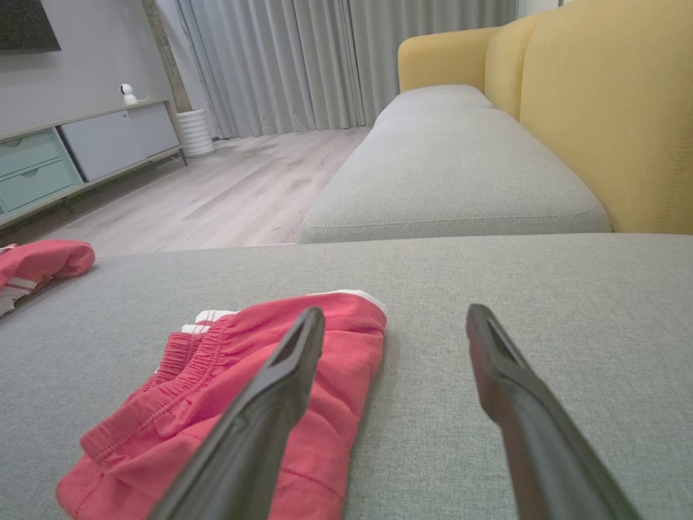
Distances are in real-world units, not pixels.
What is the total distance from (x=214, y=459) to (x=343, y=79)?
388.3cm

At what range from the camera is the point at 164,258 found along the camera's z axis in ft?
1.74

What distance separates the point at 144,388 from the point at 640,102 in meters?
0.72

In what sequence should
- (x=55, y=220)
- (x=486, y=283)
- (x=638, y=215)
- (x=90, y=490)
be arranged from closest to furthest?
(x=90, y=490), (x=486, y=283), (x=638, y=215), (x=55, y=220)

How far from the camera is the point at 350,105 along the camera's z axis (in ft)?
11.90

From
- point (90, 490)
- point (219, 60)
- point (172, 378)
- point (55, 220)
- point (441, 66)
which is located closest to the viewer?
point (90, 490)

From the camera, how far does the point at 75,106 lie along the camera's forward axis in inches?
101.18

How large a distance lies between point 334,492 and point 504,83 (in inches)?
74.76

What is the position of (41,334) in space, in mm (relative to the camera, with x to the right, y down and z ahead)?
(-307, 75, 382)

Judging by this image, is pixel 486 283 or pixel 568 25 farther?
pixel 568 25

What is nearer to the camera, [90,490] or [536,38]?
[90,490]

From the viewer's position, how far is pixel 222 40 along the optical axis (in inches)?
143.44

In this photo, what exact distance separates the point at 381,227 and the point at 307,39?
136.50 inches

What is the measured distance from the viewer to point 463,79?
2474 millimetres

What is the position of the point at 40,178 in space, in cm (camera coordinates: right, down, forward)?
(-157.2, -41.4, 200.7)

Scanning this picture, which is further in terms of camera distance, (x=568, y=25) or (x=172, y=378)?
(x=568, y=25)

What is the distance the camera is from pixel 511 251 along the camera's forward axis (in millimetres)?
379

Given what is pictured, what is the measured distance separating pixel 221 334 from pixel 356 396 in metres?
0.10

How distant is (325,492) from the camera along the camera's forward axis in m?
0.17

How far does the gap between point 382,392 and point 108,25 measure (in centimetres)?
359.9

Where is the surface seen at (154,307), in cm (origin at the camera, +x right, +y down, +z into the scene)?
(-19.4, 4.9, 38.2)

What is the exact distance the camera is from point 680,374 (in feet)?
0.66

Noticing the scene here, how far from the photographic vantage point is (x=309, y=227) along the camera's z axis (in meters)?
0.66
